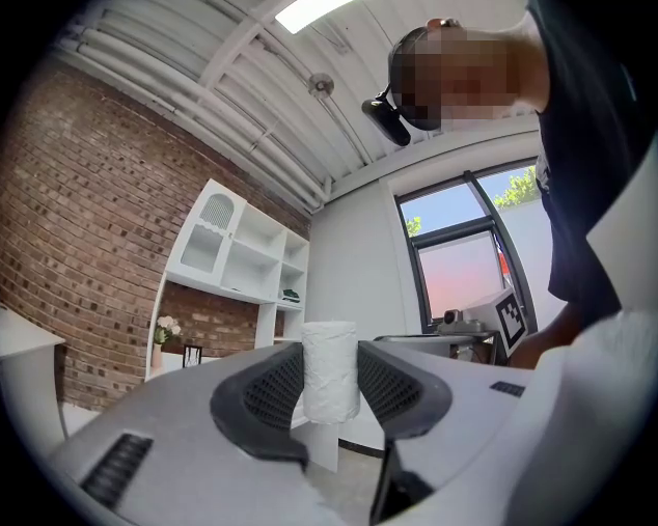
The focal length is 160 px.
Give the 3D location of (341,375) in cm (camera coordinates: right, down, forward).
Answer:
(0.9, 7.7, 9.4)

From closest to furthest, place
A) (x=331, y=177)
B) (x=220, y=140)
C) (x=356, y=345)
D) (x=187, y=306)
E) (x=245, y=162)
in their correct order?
(x=356, y=345) → (x=187, y=306) → (x=220, y=140) → (x=245, y=162) → (x=331, y=177)

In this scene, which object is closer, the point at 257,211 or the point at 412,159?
the point at 257,211

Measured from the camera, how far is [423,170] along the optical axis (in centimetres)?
144.5

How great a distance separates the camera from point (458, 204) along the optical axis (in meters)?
1.362

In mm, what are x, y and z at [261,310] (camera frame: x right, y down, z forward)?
(-551, 389, 1186)

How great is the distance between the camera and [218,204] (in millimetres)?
895

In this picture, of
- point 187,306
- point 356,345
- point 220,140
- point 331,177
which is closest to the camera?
point 356,345

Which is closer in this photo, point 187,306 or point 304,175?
point 187,306

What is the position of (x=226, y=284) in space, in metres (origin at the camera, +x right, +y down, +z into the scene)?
(-0.779, 0.167, 1.069)

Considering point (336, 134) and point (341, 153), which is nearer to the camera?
point (336, 134)

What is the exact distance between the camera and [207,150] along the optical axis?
1.133 metres

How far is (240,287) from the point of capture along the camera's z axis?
1.150 m

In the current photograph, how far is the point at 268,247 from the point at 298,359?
4.850 feet

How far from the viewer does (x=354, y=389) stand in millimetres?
98

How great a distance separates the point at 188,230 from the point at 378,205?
5.615 feet

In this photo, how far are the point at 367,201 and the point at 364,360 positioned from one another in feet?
6.223

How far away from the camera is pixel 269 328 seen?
1057 mm

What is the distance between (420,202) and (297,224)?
1.578 meters

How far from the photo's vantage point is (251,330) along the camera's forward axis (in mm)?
1199

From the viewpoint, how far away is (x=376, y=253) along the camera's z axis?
4.753 ft

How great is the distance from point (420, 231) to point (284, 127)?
190.7 cm

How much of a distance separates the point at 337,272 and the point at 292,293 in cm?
54.1
